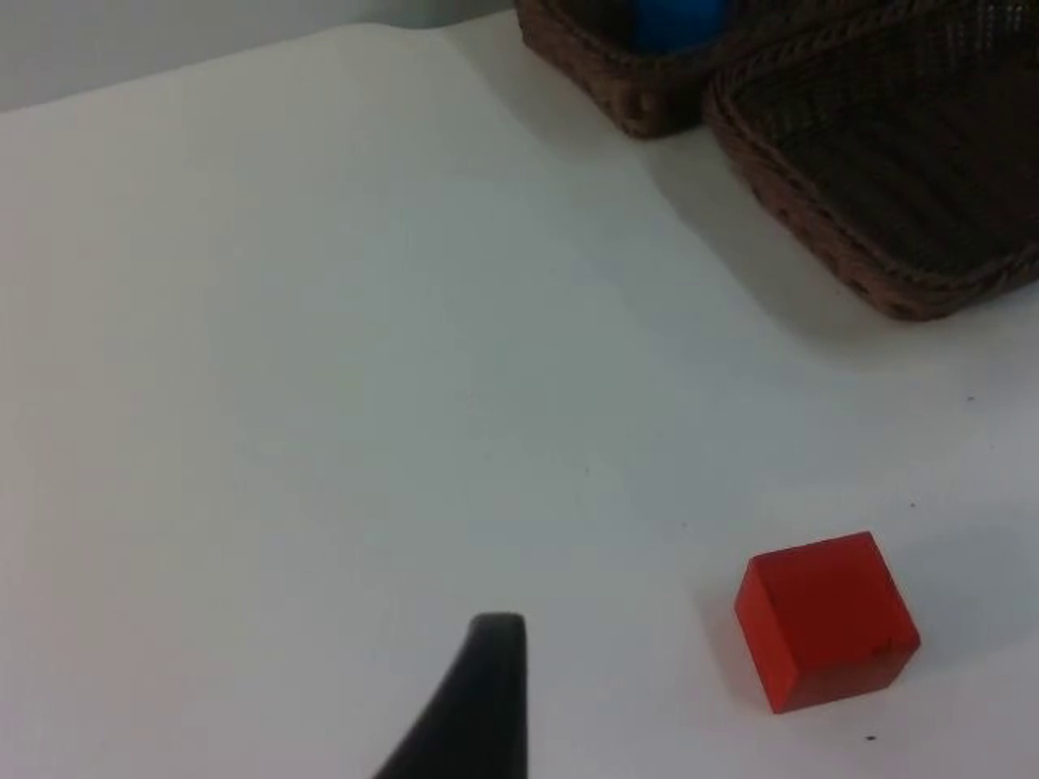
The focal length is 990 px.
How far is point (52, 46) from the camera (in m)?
0.617
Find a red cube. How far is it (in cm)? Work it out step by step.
Position in the image: (825, 620)
Edge pixels: (746, 640), (903, 601)
Span in pixels = √((903 - 746)² + (640 - 601)²) = 162 px
True span ≈ 6.7 cm
Distance from the camera = focal length × true span / span in pixels = 990 × 6.7 / 162 = 40.9 cm
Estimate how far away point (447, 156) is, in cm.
60.6
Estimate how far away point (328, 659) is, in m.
0.425
